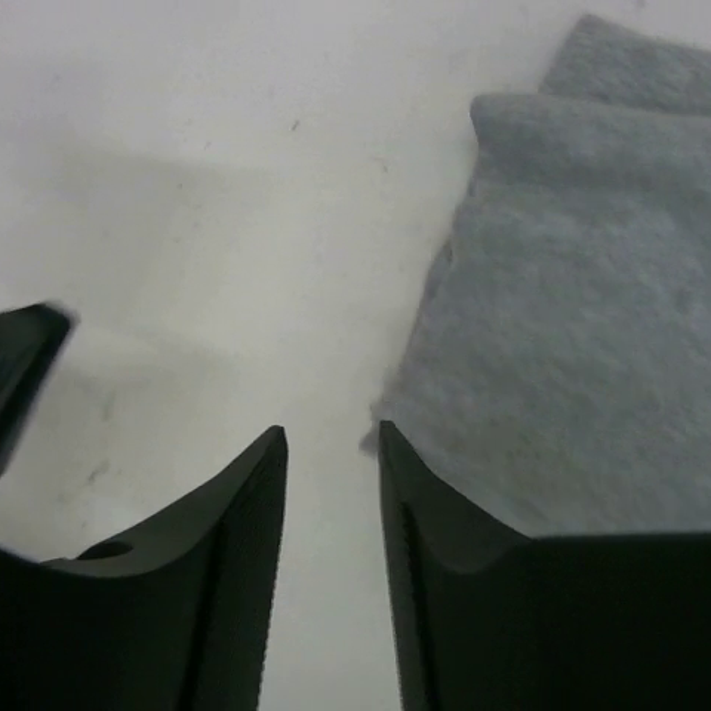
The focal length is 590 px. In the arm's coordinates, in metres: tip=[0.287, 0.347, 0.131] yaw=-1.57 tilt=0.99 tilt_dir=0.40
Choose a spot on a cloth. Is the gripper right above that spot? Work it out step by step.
Cloth: pixel (609, 371)
Where the gripper would land: (472, 406)
Error right in the image ≈ 0.052 m
Error up in the image ≈ 0.014 m
Image right, in the arm's axes = (cos(yaw), sin(yaw)) = (cos(-1.57), sin(-1.57)) = (0.001, -1.000)
Image up, in the arm's axes = (-sin(yaw), cos(yaw)) = (1.000, 0.001)
Move = error right · image right + error up · image up = 0.052 · (0.001, -1.000) + 0.014 · (1.000, 0.001) = (0.014, -0.052) m
Target = tip + move = (0.287, 0.347) + (0.014, -0.052) = (0.301, 0.295) m
Distance to move = √(0.014² + (-0.052)²) = 0.054 m
Lined up (within 0.02 m)? 0.054 ≥ 0.02, so no
